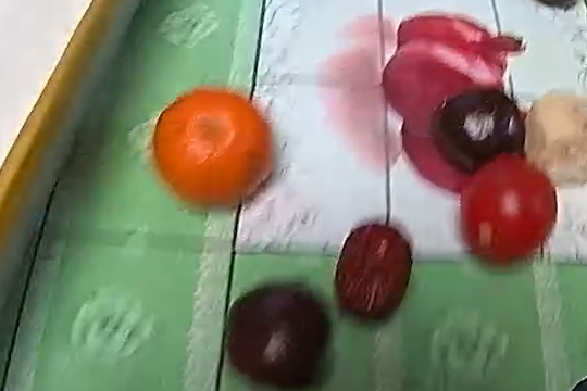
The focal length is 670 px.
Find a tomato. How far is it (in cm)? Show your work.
Location: (511, 197)
Edge pixels: (508, 155), (508, 262)
Size in pixels = 262 - 155 = 107 px
Real size: about 3.1 cm
Depth = focal length * real size / size in pixels = 670 * 3.1 / 107 = 19.4 cm
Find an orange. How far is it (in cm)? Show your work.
Location: (209, 138)
Edge pixels: (152, 147), (272, 147)
Size in pixels = 272 - 152 = 120 px
Real size: about 3.4 cm
Depth = focal length * real size / size in pixels = 670 * 3.4 / 120 = 19.0 cm
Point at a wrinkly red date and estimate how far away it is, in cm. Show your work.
Location: (372, 276)
Edge pixels: (358, 316), (389, 225)
Size in pixels = sqrt((389 - 358)^2 + (316 - 225)^2) = 96 px
Real size: about 2.6 cm
Depth = focal length * real size / size in pixels = 670 * 2.6 / 96 = 18.1 cm
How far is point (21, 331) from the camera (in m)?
0.18
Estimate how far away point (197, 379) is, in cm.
17.5
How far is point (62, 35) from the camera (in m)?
0.24
